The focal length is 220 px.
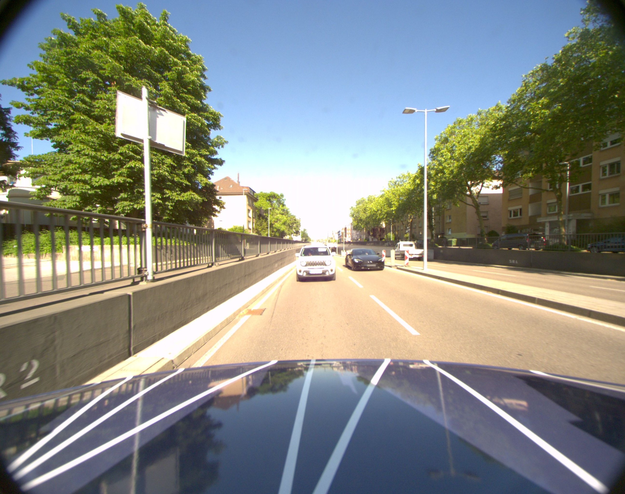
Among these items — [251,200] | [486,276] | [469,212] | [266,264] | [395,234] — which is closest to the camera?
[266,264]

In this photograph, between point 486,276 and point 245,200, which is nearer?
point 486,276

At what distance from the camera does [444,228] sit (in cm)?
4781

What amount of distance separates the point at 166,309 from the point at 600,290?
13647 millimetres

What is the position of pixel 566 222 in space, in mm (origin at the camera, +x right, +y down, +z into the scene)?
(25832, -2697, 22429)

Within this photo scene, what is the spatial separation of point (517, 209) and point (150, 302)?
41615 mm

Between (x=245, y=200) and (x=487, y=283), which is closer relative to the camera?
(x=487, y=283)

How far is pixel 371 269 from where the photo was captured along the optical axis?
15.5m

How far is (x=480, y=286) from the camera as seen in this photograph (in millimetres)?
7511

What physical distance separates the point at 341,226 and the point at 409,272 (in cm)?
3460

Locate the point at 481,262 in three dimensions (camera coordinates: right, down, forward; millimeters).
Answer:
(14466, 1110, 18877)

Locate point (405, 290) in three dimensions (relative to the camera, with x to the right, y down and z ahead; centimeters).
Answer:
(340, 150, 812)

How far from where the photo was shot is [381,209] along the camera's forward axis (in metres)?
53.1

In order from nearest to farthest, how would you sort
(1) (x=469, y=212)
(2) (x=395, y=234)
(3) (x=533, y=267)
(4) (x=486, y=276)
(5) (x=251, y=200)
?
(4) (x=486, y=276) < (3) (x=533, y=267) < (1) (x=469, y=212) < (5) (x=251, y=200) < (2) (x=395, y=234)

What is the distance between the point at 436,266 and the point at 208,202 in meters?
18.5

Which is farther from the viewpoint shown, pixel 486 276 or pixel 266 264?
pixel 486 276

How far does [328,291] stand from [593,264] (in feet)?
46.4

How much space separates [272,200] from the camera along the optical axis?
55.3 meters

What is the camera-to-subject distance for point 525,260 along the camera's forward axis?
14925 mm

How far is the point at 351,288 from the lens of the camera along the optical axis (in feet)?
28.5

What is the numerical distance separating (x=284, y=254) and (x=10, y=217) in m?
33.7

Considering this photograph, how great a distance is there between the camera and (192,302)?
13.9 ft

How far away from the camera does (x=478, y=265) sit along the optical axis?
732 inches
